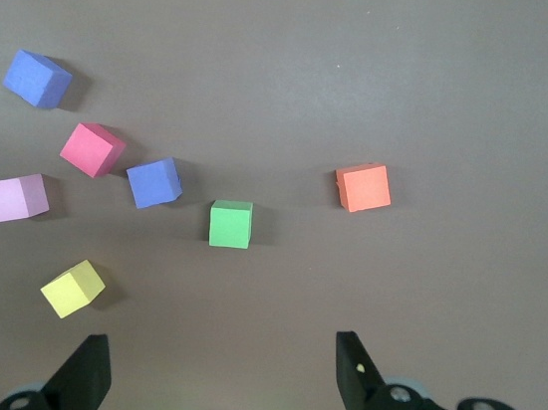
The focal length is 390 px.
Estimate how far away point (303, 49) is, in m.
0.582
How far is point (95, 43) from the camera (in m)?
0.595
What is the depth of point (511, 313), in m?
0.642
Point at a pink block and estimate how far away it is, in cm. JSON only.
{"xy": [93, 148], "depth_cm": 56.8}
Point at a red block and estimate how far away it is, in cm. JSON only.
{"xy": [363, 185], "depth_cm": 55.5}
